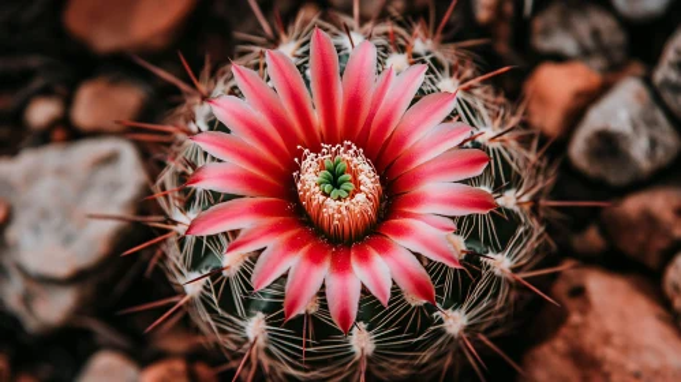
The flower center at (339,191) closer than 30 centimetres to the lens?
yes
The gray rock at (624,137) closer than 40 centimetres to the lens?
yes
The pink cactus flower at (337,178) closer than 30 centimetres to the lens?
yes
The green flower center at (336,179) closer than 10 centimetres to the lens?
no
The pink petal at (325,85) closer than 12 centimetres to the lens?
no
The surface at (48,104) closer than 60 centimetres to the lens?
yes
